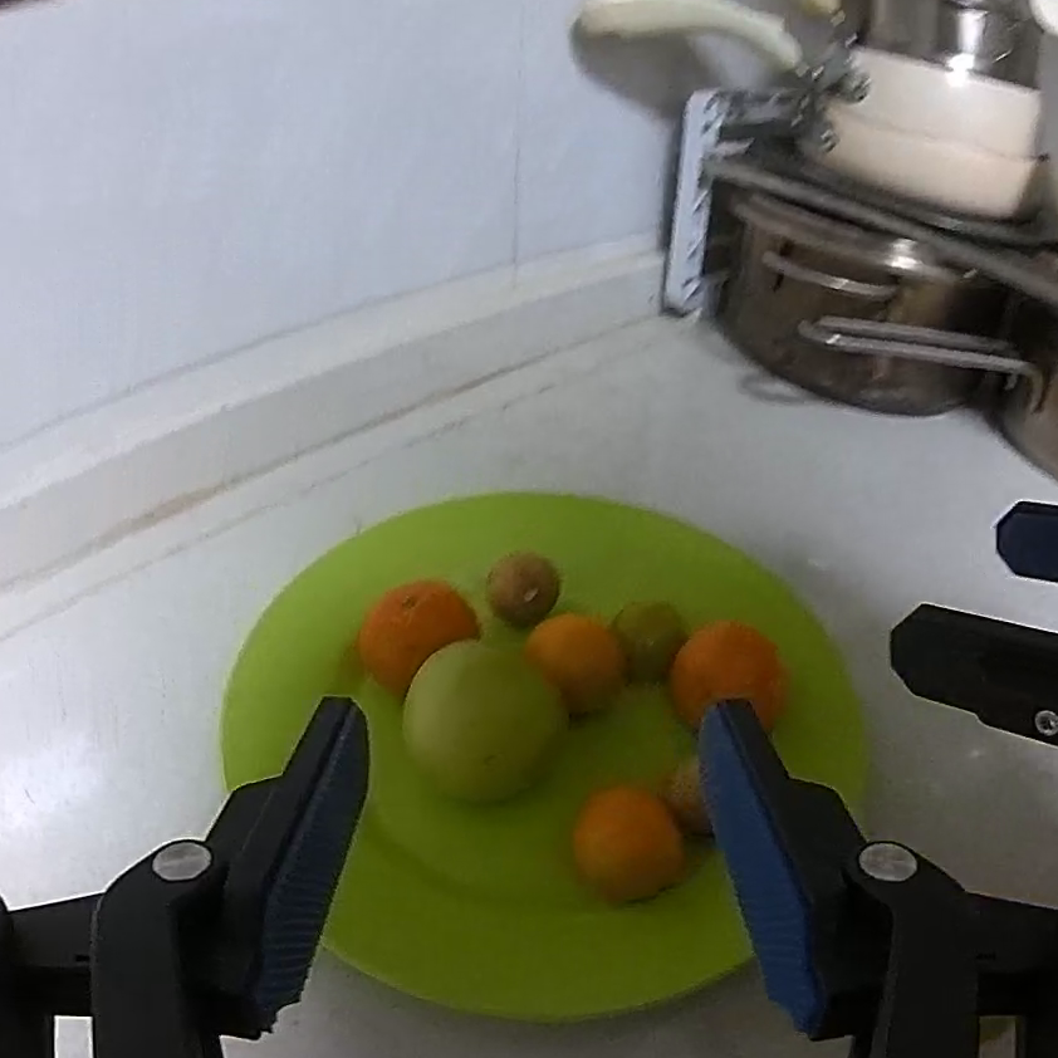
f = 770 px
1. In a mirror-image copy of the picture, is the green apple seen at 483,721 farther right than the yellow-green fruit seen at 651,631?
1) no
2) yes
2) yes
2. If a divider were set up midway between the yellow-green fruit seen at 651,631 and the green apple, which compartment would the yellow-green fruit seen at 651,631 end up in, from the camera's view: left or right?
1) right
2) left
1) right
